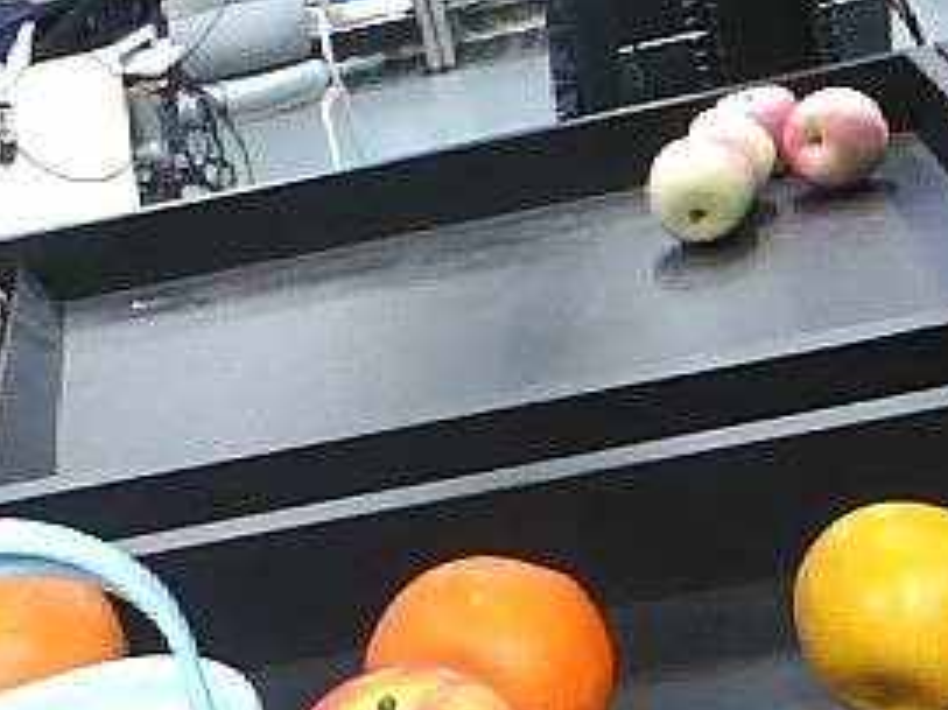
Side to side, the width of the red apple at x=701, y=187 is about 3.1 inches.
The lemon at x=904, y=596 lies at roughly 24.4 inches from the camera.
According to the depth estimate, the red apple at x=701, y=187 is 51.5 inches from the camera.
